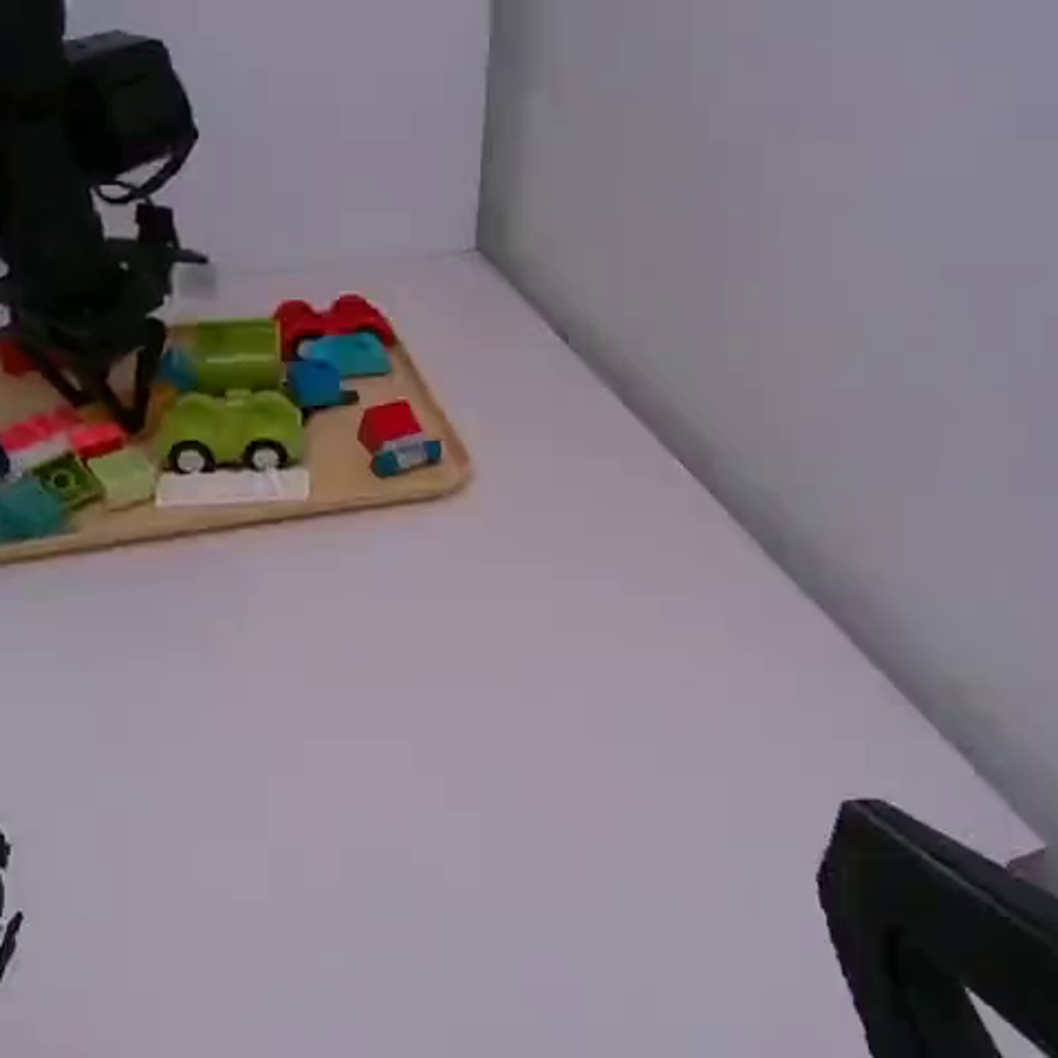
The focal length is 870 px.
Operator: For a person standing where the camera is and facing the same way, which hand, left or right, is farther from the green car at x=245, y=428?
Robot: right
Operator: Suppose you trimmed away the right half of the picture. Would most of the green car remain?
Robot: yes
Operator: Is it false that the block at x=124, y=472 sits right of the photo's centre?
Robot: yes
